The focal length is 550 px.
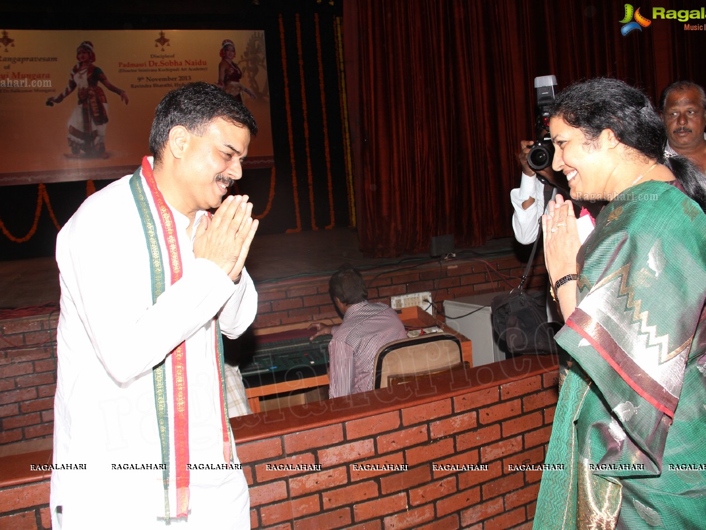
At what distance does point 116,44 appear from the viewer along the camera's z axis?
5857mm

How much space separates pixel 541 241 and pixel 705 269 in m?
2.69

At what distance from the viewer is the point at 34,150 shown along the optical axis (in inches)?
231

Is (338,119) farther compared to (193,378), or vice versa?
(338,119)

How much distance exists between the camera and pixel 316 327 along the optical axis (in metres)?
3.89

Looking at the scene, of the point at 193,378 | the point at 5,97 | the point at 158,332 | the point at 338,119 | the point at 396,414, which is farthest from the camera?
the point at 338,119

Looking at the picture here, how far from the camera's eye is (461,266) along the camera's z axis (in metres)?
4.52

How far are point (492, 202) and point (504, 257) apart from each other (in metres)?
0.71

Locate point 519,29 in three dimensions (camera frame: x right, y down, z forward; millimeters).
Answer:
(1563, -2203, 5108)

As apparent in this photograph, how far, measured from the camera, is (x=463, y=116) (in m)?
4.99

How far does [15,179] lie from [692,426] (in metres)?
6.55

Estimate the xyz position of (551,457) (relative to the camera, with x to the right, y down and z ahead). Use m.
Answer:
(0.49, 0.48, 1.35)

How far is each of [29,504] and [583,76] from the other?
5465mm

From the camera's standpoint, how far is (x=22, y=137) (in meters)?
5.79

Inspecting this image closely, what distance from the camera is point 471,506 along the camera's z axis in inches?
79.9

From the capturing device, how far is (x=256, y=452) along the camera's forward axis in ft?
5.64

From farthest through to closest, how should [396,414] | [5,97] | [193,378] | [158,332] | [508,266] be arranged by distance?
[5,97]
[508,266]
[396,414]
[193,378]
[158,332]

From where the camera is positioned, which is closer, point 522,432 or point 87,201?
point 87,201

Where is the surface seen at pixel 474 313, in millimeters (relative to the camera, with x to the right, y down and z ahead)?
(822, 330, 3679)

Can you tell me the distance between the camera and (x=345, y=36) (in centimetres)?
477

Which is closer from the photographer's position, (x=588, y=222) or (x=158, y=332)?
(x=158, y=332)

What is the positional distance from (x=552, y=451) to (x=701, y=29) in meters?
5.96

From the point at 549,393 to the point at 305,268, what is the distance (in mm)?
2701
